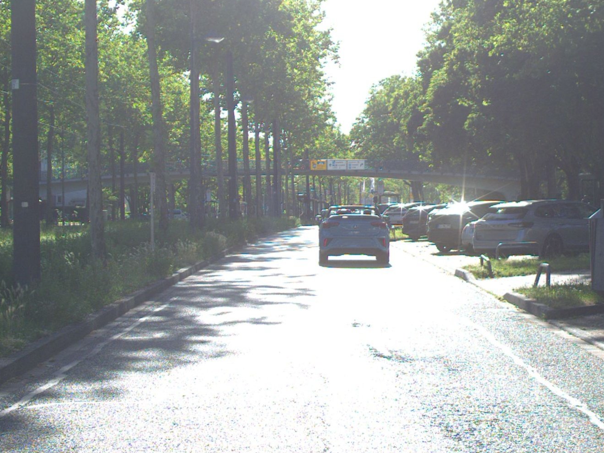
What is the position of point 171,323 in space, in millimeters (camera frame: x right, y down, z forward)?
(-1650, 1219, 19840)

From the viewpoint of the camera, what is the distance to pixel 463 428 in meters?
11.0

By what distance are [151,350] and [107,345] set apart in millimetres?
748

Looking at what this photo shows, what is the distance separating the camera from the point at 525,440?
33.9 ft

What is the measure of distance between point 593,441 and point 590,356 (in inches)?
233

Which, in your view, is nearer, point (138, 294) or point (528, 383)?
point (528, 383)

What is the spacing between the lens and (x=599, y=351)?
16.8 meters

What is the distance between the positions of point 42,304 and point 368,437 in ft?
27.4

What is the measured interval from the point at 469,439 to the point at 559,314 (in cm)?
1034

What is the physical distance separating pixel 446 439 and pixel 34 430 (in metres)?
2.76

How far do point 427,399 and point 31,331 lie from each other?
5085mm

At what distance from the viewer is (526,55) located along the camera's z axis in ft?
179

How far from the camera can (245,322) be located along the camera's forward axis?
1995cm

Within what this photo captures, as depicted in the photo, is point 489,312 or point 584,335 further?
point 489,312

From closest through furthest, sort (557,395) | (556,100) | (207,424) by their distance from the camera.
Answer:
(207,424)
(557,395)
(556,100)

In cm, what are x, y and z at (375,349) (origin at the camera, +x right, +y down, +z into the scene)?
(78, 129, 1658)

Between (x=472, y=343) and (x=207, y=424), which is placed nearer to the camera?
(x=207, y=424)

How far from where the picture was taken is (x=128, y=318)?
65.9 feet

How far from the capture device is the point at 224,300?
981 inches

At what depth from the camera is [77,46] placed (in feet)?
248

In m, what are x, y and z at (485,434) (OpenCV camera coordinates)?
(1.24, 1.40, 10.60)

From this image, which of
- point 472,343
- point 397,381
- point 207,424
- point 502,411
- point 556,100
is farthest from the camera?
point 556,100

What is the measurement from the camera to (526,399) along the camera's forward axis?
41.0 feet
